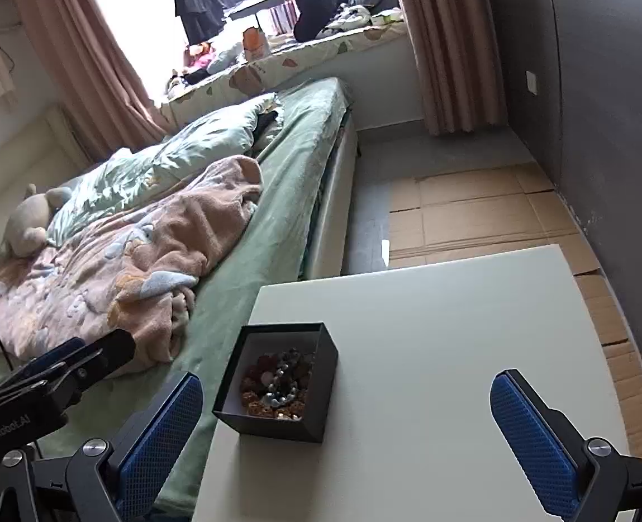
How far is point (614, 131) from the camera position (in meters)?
0.563

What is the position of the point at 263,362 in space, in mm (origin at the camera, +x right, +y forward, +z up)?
(-66, 375, -114)

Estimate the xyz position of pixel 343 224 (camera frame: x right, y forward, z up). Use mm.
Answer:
(73, 1108, 118)

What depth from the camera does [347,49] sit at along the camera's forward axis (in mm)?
1468

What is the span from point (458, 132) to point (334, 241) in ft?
3.675

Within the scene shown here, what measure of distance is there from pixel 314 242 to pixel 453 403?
0.609m

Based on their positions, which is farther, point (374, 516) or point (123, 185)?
point (123, 185)

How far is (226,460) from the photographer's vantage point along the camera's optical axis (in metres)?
0.322

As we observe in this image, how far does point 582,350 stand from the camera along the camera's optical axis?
0.266 meters

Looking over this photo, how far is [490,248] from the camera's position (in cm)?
99.2

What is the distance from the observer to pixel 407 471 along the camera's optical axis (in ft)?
0.854

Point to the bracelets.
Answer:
(279,383)

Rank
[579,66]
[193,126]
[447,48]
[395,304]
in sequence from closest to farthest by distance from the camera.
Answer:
[395,304] < [579,66] < [193,126] < [447,48]

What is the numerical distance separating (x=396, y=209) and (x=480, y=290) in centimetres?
96.4

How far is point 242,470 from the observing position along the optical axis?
308mm

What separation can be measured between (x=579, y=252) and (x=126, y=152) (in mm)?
1857

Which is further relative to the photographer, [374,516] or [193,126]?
[193,126]

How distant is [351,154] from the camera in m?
1.401
